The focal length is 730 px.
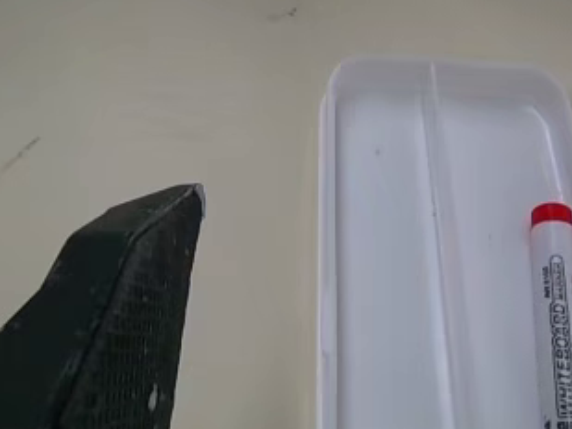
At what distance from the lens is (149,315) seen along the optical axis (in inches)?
3.23

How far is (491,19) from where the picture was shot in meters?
0.28

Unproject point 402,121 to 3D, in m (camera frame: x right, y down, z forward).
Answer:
(0.041, -0.033, 0.252)

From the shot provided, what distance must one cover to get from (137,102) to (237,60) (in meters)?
0.04

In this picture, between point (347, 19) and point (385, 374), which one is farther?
point (347, 19)

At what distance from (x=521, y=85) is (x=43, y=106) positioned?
0.17 m

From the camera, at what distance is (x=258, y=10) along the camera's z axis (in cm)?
28.2

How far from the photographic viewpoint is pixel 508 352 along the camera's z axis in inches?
8.35

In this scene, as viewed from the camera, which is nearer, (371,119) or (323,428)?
(323,428)

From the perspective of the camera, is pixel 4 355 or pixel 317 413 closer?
pixel 4 355

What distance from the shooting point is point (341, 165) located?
0.24m

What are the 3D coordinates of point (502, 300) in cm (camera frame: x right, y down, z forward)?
(6.5, 2.6, 22.0)

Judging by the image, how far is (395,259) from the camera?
0.742ft

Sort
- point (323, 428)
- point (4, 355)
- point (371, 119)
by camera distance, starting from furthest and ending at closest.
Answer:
point (371, 119) > point (323, 428) > point (4, 355)

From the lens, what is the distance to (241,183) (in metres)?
0.24

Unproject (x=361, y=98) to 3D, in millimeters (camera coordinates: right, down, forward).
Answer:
(27, -41, 257)

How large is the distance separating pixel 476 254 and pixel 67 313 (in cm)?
17.7

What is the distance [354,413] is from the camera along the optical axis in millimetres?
204

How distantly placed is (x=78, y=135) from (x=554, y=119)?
0.17 m

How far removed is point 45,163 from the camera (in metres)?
0.24

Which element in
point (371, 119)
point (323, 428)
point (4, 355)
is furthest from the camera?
point (371, 119)

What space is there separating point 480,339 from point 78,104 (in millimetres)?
155

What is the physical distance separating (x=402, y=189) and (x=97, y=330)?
0.591ft
